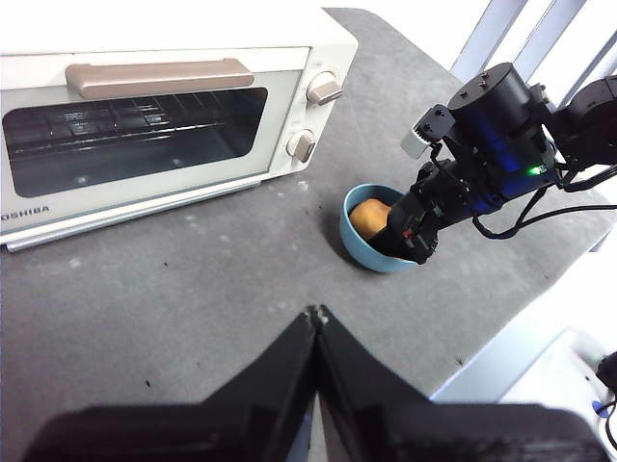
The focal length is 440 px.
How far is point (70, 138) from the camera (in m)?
0.342
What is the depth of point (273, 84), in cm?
43.0
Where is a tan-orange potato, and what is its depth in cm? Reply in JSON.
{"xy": [368, 217], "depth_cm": 50.9}
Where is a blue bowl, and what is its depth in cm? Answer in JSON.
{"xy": [361, 253], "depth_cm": 49.7}
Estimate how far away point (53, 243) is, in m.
0.416
